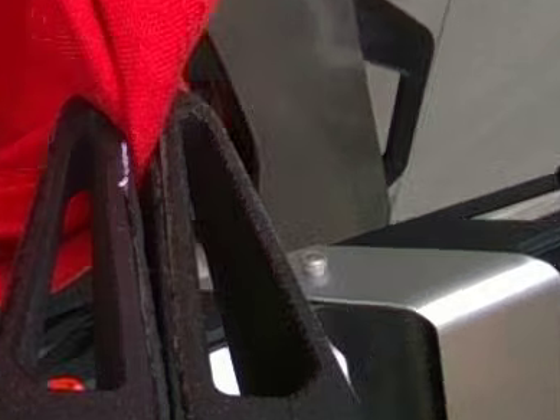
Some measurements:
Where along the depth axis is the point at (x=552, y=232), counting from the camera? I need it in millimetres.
Somewhere near 367 mm.
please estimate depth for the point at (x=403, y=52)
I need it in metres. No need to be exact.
It's 0.59 m away.
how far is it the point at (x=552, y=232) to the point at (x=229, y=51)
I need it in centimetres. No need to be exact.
Looks like 18 cm.
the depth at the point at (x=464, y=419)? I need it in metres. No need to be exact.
0.37 m.
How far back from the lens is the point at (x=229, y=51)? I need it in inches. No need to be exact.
It's roughly 18 in from the lens.
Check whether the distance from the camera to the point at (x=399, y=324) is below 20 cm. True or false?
False.
